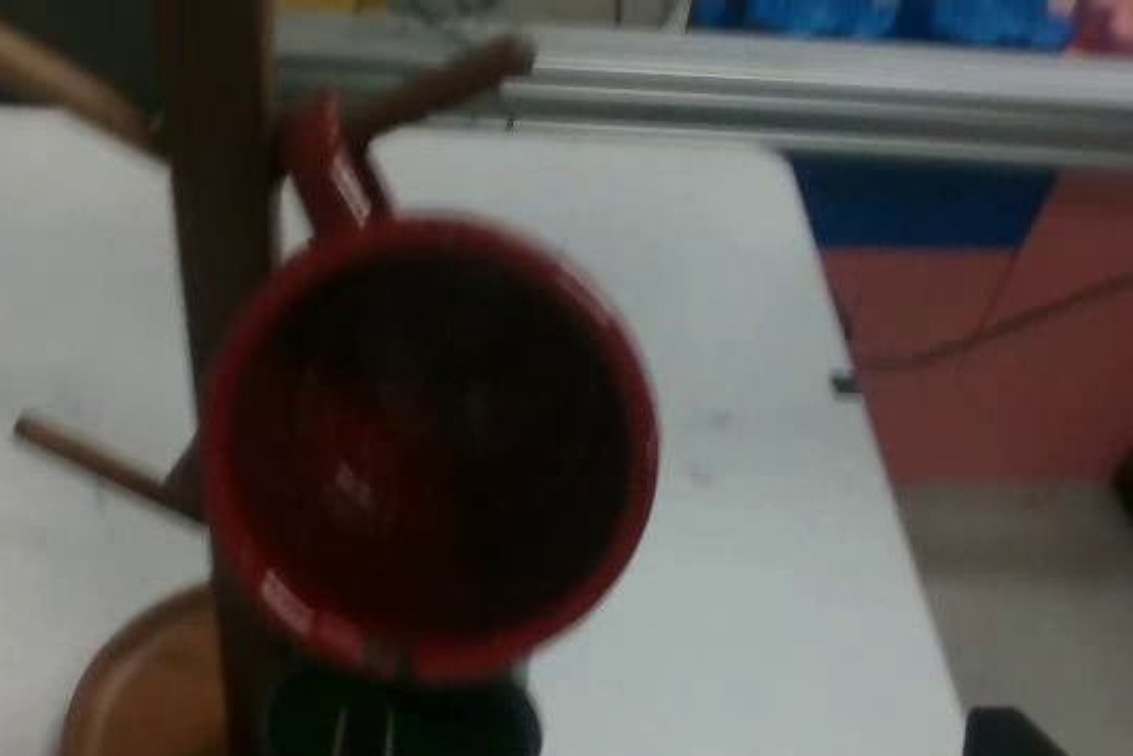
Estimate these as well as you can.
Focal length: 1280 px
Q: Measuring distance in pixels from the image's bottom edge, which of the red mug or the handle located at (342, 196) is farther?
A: The handle.
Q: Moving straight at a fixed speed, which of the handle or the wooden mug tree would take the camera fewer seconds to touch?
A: The handle.
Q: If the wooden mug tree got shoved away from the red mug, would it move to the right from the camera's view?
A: No.
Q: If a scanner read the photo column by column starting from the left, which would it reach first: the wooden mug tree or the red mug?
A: The wooden mug tree.
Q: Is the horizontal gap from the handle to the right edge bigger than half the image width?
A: Yes.
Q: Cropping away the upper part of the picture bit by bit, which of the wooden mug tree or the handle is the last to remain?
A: The wooden mug tree.
